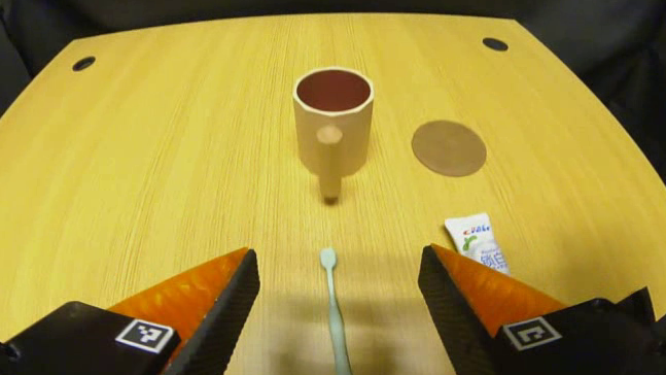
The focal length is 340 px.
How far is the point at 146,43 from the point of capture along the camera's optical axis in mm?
501

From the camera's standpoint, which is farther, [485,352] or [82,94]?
[82,94]

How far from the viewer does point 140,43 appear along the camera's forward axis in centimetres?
50.0

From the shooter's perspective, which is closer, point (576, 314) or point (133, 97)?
point (576, 314)

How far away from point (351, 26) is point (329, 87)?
1.050 ft

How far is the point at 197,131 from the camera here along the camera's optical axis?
36.0 cm

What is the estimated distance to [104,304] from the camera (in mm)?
226

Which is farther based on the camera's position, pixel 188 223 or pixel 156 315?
pixel 188 223

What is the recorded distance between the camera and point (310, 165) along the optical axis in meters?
0.319

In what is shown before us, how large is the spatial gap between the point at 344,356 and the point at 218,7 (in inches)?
27.58

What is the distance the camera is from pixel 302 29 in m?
0.520

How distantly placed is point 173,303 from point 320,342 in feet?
0.523

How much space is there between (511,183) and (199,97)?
40.0 centimetres

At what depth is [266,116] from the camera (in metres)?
0.377

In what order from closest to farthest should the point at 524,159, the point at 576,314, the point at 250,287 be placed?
1. the point at 576,314
2. the point at 250,287
3. the point at 524,159

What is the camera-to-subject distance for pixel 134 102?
39.0 centimetres

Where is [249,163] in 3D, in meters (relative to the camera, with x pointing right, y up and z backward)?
(-0.086, 0.026, -0.334)

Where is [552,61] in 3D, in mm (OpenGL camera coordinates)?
(415, 245, -474)

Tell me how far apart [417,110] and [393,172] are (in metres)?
0.114

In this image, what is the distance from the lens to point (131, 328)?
0.255ft

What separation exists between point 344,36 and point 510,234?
43.6 centimetres

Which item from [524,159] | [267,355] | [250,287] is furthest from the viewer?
[524,159]

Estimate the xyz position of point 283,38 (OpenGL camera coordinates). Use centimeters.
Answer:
(-8.7, 28.1, -49.8)
